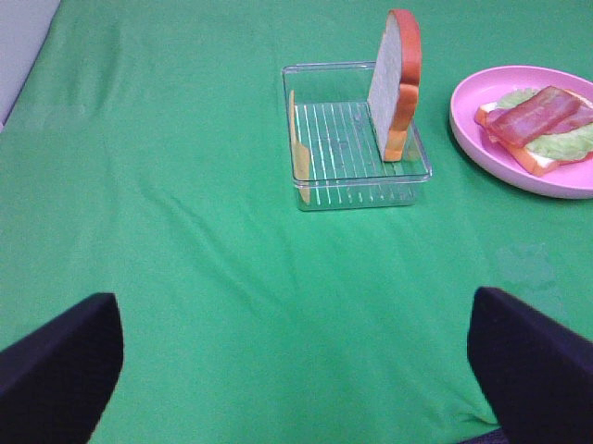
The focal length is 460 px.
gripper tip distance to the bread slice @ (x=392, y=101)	38 centimetres
